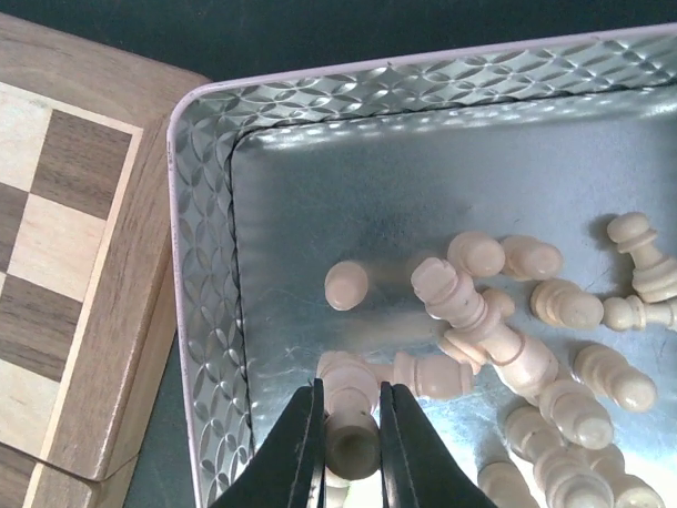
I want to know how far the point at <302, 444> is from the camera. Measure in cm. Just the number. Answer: 6.6
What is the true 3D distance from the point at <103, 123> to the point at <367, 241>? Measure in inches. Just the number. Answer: 3.9
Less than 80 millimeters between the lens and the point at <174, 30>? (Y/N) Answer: N.
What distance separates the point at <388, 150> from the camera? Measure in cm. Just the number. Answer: 15.4
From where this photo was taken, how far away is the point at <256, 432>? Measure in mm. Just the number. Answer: 163
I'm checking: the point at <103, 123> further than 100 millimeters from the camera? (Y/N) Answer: Y.
